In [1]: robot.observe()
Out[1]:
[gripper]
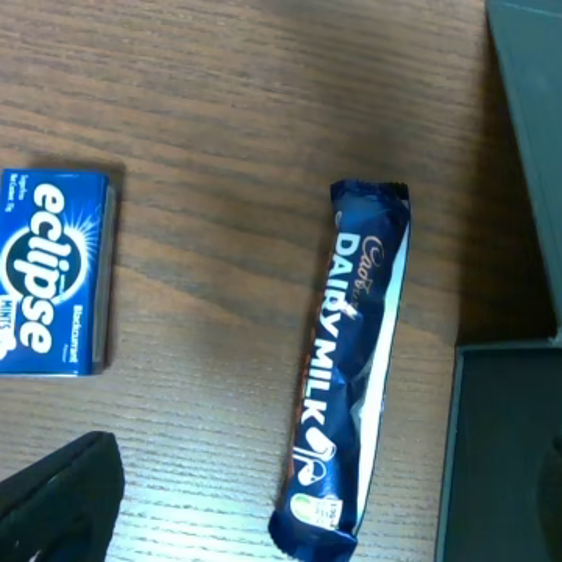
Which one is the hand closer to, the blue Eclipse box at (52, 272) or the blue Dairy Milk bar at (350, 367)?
the blue Dairy Milk bar
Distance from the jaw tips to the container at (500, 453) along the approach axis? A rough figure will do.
6 centimetres
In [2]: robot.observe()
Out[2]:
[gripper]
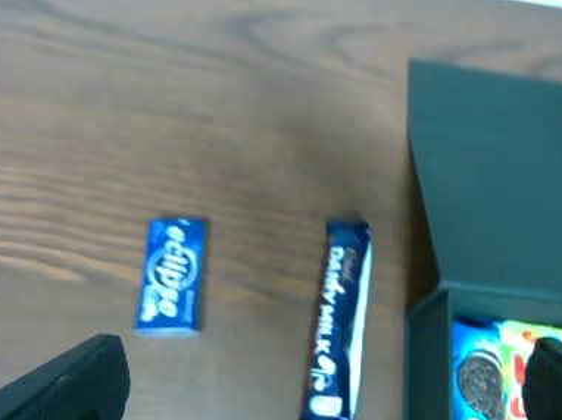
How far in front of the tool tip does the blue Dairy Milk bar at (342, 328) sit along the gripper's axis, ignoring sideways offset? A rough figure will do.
17 centimetres
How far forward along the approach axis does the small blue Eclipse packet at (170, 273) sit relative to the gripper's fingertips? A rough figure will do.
19 centimetres
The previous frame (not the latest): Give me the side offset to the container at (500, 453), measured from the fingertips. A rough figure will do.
6 centimetres to the right
